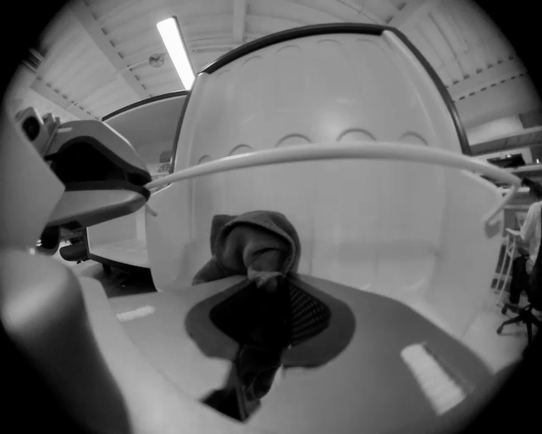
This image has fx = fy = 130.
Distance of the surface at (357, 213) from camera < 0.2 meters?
yes
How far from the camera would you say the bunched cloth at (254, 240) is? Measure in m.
0.080
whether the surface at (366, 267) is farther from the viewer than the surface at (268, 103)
no
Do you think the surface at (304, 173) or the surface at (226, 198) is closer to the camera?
surface at (304, 173)
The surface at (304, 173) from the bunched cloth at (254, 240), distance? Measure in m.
0.074
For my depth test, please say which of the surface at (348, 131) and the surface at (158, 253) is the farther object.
surface at (158, 253)
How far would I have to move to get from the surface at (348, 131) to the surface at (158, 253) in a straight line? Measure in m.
0.262
